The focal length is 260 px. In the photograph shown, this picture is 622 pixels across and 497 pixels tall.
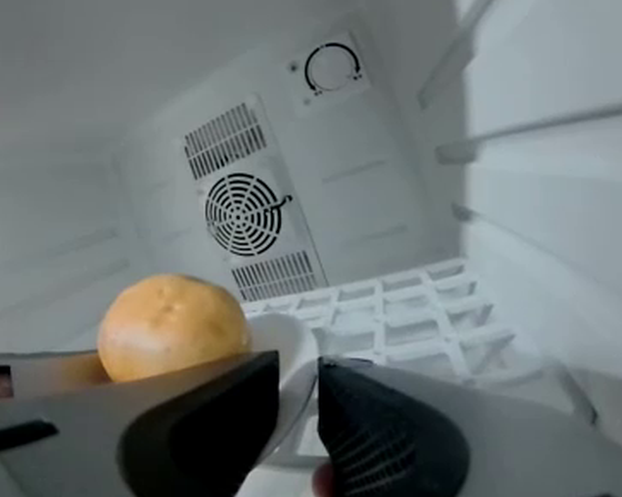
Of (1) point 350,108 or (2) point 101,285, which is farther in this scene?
(2) point 101,285

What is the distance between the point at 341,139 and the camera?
20.2 centimetres

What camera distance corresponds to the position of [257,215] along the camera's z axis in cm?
22.9

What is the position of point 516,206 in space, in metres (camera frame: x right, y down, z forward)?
(0.081, -0.015, 0.086)

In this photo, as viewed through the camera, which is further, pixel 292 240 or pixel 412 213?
pixel 292 240

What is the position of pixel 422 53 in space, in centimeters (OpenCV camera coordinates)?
(6.1, -10.2, 11.1)

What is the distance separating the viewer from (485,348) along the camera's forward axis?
0.10 meters

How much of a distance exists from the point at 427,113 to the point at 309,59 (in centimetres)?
11.0

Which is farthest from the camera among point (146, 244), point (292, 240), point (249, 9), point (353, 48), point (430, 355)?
point (146, 244)

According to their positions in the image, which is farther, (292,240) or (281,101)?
(292,240)

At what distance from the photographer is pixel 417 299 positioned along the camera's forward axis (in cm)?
16.1

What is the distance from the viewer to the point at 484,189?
112mm

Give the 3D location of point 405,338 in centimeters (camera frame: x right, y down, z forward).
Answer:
(5.0, 4.8, 13.1)

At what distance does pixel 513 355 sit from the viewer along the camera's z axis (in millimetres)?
92

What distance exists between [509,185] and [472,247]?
80mm

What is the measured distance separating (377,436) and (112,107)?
0.30 meters

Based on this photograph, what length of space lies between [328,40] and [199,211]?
20.5 centimetres

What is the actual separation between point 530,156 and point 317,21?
198 millimetres

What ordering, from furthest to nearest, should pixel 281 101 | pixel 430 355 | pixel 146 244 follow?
pixel 146 244
pixel 281 101
pixel 430 355

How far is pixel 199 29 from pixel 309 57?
91mm

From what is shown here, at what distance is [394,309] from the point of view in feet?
0.53

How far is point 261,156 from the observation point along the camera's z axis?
0.728 ft

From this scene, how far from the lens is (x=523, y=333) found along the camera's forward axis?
0.10 metres
